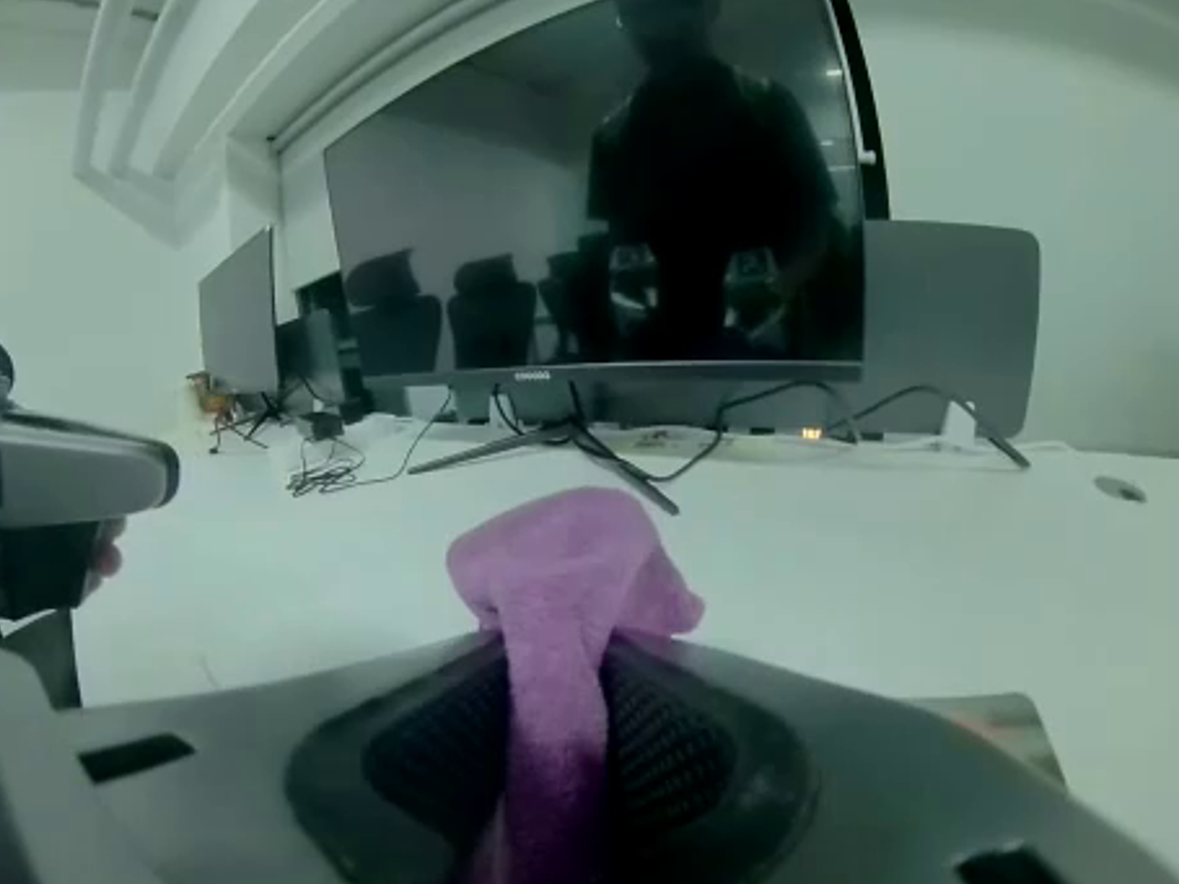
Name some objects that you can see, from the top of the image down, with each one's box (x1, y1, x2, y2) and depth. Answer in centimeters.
- black computer monitor: [200, 228, 280, 397], 76.4 cm
- black computer monitor: [277, 308, 347, 410], 78.9 cm
- black cable: [288, 438, 365, 498], 48.2 cm

